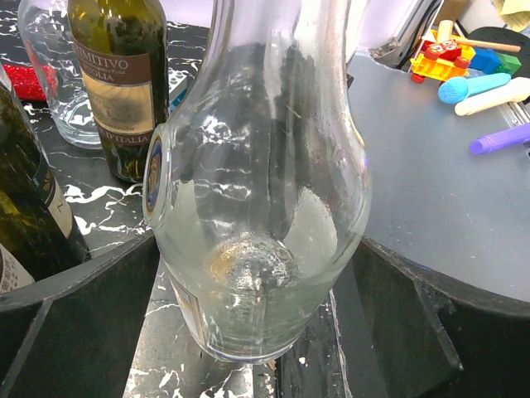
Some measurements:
Input: how much left or right till im lined up with the wine bottle at column 39, row 231
Output: Left by 15.7cm.
Input: Along the line the hand is pointing, how far ahead of the fingertips does the wine bottle at column 39, row 231 lie?
Output: 5.0cm.
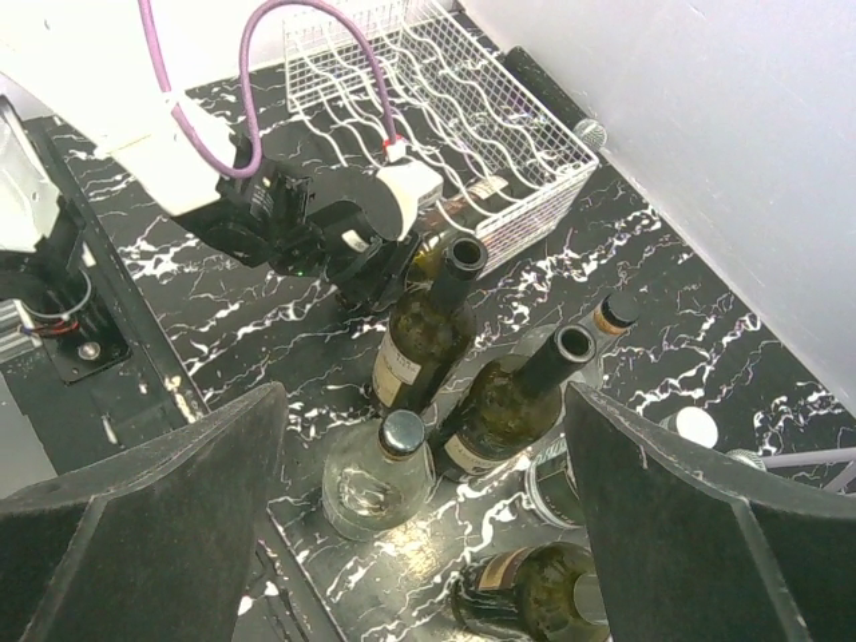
Input: how much left or right till im lined up with the black cap at column 619, row 308
Output: Right by 14.7cm.
Input: Along the line the hand is pointing, how far ahead of the fingertips does the black cap at column 619, row 308 lie?
Output: 18.8cm.
